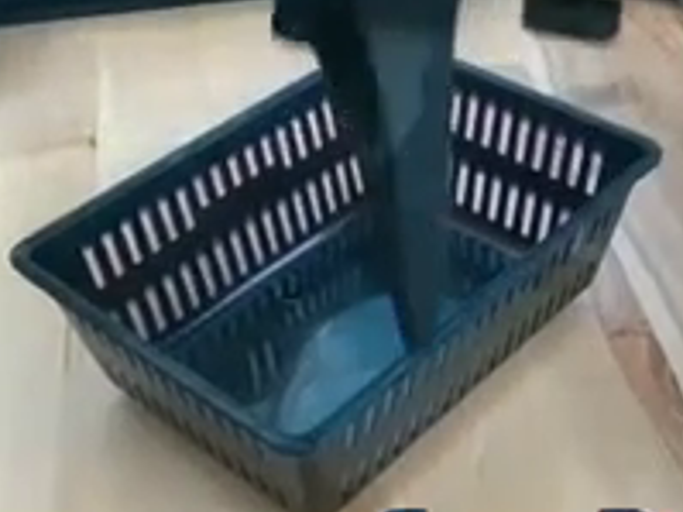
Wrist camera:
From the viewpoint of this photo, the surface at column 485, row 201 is 14.8 inches away.
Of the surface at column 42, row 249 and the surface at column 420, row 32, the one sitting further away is the surface at column 42, row 249.
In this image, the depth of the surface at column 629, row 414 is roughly 12.6 inches.
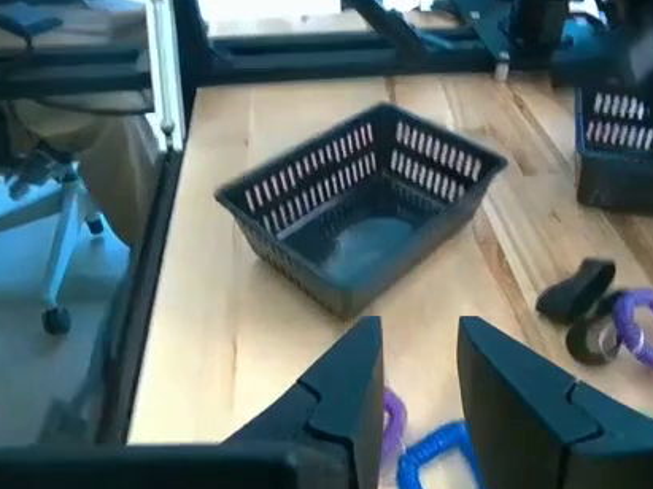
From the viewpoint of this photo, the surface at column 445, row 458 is 9.6 inches away.
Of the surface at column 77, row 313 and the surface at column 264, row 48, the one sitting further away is the surface at column 77, row 313.
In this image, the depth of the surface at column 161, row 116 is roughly 17.6 inches.
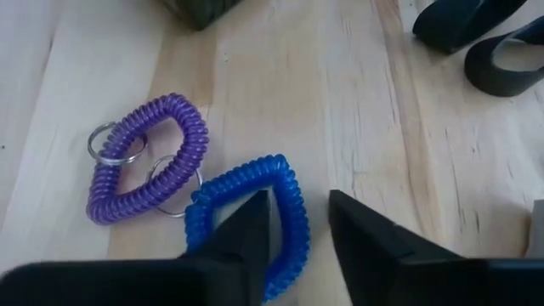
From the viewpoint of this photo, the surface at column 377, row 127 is 3.8 inches away.
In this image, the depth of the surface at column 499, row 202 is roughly 3.4 inches.
